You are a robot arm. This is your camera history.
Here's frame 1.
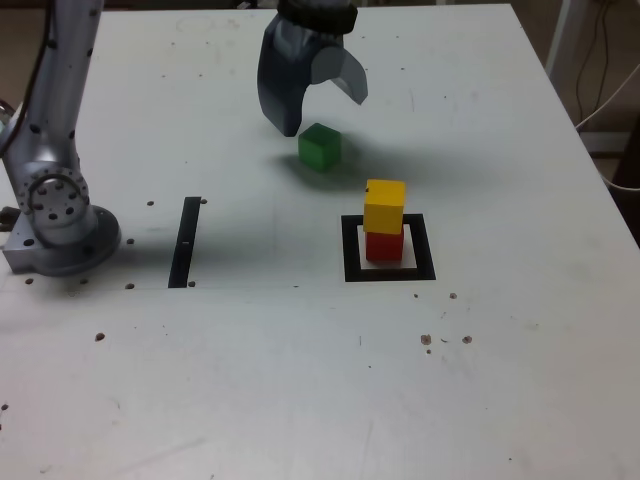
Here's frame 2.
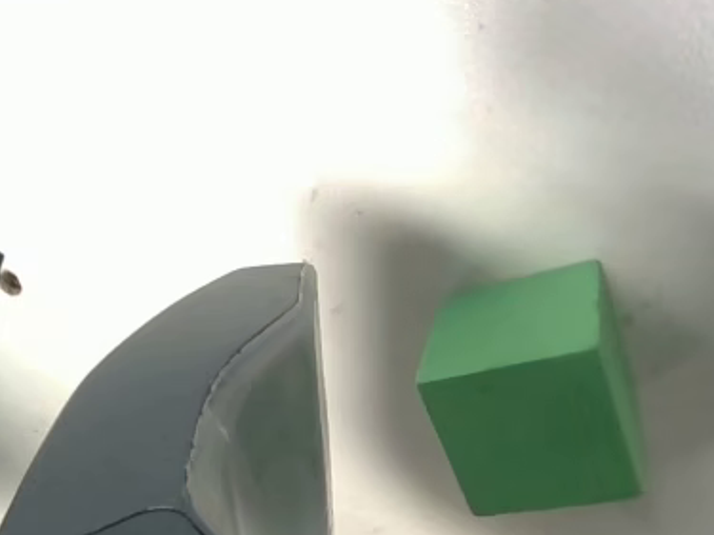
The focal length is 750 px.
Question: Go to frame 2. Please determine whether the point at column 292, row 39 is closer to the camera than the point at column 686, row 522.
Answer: yes

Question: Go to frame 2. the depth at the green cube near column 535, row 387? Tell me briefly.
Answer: 0.155 m.

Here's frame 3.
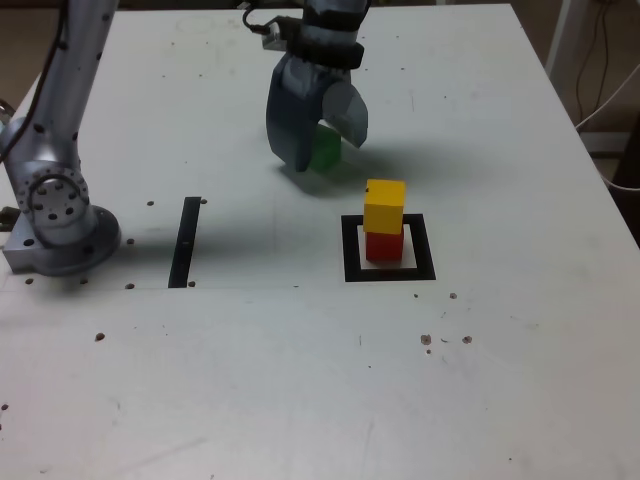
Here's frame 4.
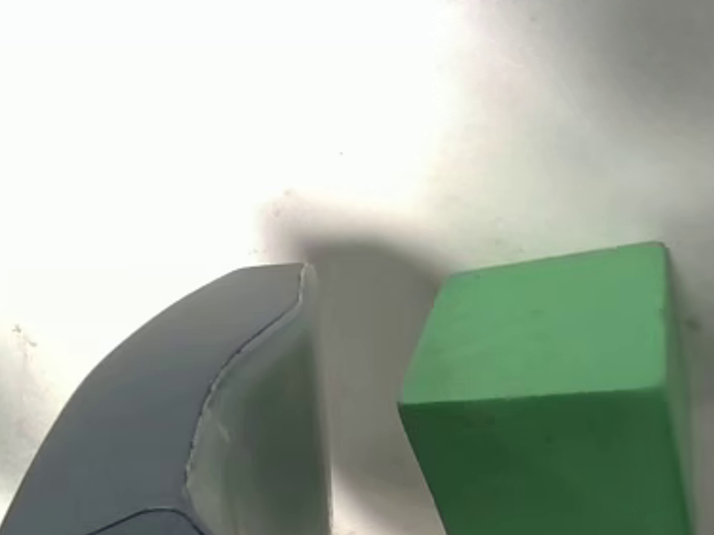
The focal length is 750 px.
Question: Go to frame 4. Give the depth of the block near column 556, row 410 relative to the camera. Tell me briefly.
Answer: About 0.108 m.

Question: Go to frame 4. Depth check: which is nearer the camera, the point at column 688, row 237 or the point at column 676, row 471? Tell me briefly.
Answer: The point at column 676, row 471, I think.

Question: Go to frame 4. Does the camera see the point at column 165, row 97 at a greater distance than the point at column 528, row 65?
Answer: yes

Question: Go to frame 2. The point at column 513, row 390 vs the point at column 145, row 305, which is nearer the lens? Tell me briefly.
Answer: Should be the point at column 513, row 390.

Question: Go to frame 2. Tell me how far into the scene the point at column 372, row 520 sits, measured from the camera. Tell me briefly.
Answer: Somewhere near 0.241 m.

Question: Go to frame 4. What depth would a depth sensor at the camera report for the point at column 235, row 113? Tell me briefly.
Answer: The point at column 235, row 113 sits about 0.145 m away.

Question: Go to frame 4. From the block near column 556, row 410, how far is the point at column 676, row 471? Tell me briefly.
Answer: Approximately 0.019 m.

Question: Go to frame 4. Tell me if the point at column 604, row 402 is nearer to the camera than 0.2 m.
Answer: yes

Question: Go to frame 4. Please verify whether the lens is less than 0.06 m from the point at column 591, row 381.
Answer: no

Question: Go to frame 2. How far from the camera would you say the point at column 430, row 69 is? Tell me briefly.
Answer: Looks like 0.172 m.

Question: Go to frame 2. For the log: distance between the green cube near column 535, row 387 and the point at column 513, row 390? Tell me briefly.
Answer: Around 0.005 m, point to point.

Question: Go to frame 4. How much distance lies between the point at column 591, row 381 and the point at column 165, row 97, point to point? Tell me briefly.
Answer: Straight line: 0.096 m.

